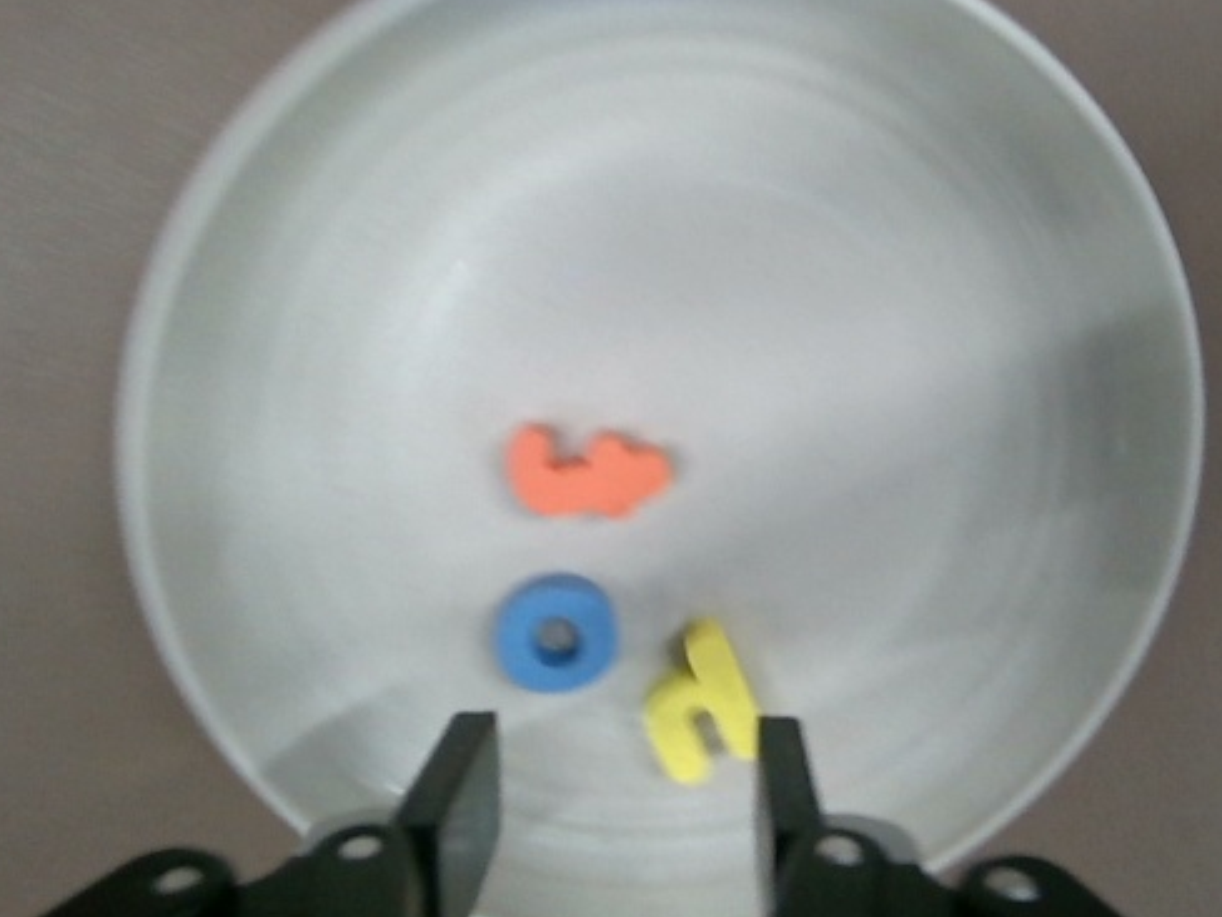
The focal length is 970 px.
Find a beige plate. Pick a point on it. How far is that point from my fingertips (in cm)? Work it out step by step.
Where the fingertips would meet: pixel (631, 772), depth: about 16.4 cm
Beige plate: pixel (639, 141), depth: about 18.1 cm
Ahead = object depth - fingertip depth = 18.1 - 16.4 = 1.7 cm
Right of the fingertips: about 0.1 cm
Down from the fingertips: about -11.2 cm
Total distance = sqrt(ahead^2 + right^2 + down^2) = sqrt(1.7^2 + 0.1^2 + (-11.2)^2) = 11.3 cm
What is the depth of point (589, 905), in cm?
20.0
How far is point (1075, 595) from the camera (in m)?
0.203
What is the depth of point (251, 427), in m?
0.178
